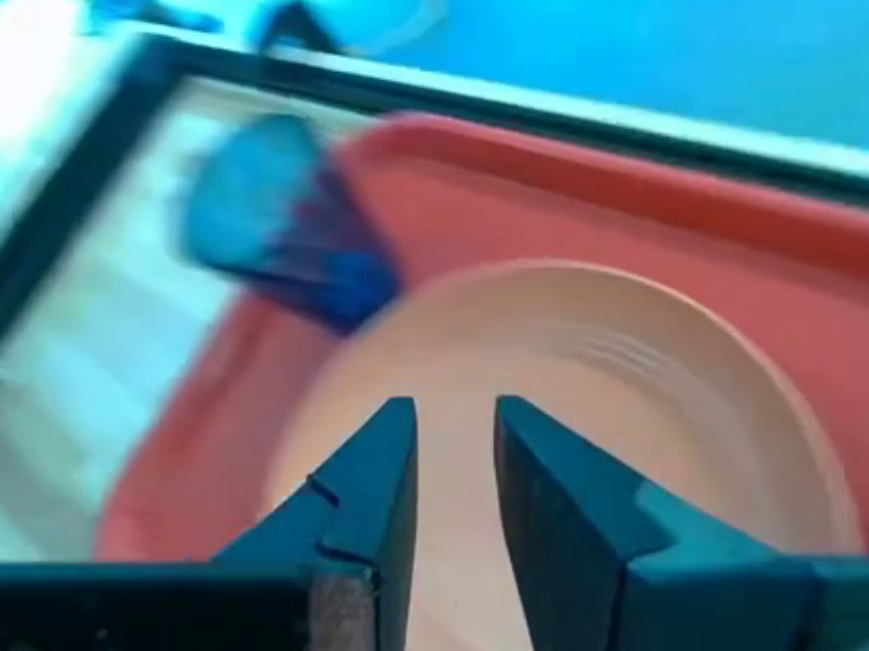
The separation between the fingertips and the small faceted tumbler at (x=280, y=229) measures 210 mm.
